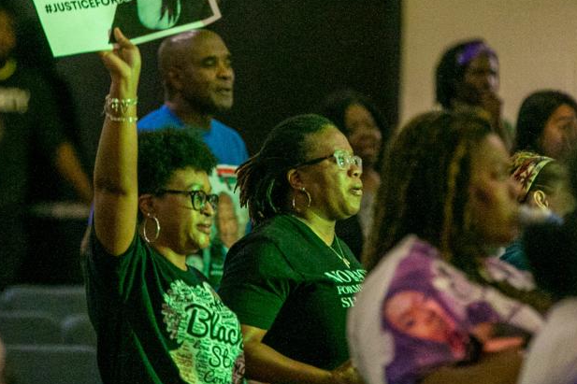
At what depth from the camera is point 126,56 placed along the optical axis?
230 inches

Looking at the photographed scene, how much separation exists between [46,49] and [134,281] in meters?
11.0

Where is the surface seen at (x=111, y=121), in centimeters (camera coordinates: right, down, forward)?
(-36, -14, 537)

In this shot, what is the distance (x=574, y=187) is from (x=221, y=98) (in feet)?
20.1

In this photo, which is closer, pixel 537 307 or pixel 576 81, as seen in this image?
pixel 537 307

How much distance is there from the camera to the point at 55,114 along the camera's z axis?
15.9 metres

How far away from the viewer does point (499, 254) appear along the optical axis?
607cm

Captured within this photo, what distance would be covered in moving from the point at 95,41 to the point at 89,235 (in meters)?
1.05

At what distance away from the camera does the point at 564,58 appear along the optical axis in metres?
16.2

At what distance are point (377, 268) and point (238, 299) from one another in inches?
68.7

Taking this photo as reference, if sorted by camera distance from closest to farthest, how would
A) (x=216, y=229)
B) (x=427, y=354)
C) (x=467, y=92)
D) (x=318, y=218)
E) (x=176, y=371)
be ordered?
1. (x=427, y=354)
2. (x=176, y=371)
3. (x=318, y=218)
4. (x=216, y=229)
5. (x=467, y=92)

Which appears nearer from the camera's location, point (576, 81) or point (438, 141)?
point (438, 141)

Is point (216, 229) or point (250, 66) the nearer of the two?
point (216, 229)

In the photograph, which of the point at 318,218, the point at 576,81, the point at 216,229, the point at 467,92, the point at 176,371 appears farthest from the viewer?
the point at 576,81

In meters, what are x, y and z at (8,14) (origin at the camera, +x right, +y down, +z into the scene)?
(-1.67, -1.06, 15.72)

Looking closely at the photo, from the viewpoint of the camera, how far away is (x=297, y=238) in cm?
625

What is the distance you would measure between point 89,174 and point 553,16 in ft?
10.4

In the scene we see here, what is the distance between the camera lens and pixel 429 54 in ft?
53.7

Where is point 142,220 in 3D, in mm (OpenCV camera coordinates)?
(-338, 65, 6096)

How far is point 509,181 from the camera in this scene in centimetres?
445

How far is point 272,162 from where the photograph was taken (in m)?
6.58

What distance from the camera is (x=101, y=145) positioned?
5.38 metres

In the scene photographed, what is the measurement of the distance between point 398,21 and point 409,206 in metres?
12.0
